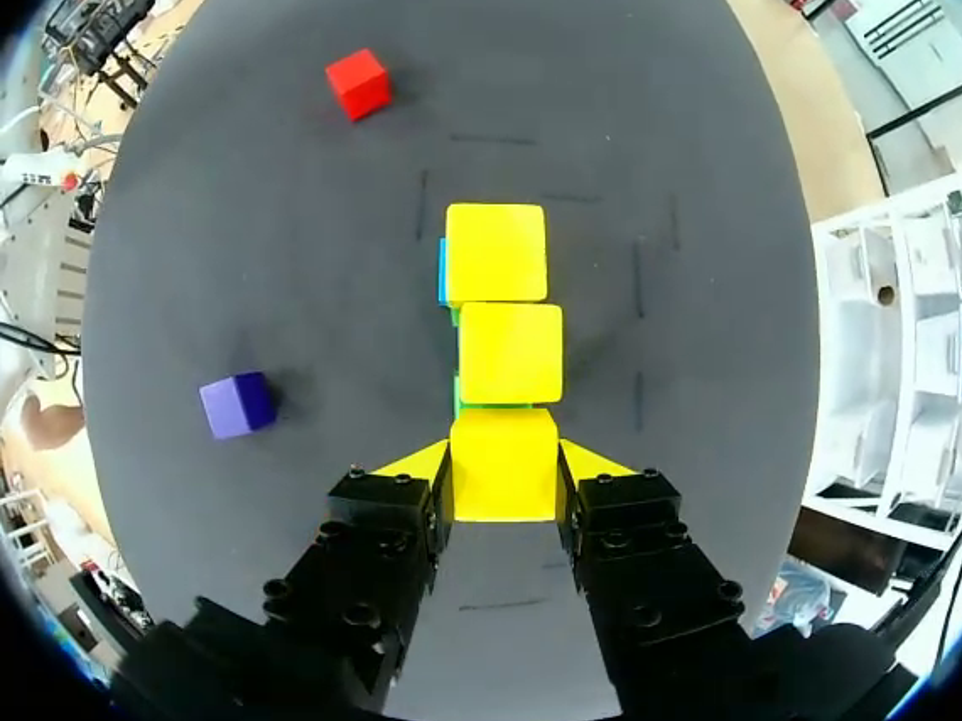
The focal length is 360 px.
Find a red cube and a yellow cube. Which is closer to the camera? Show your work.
Red cube: pixel (358, 78), depth ≈ 15.8 cm
Yellow cube: pixel (508, 343), depth ≈ 10.3 cm
Comparison: 10.3 < 15.8
Answer: yellow cube
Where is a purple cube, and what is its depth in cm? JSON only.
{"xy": [238, 402], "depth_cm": 13.5}
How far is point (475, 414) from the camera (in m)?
0.10
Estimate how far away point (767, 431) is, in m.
0.22
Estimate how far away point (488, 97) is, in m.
0.20
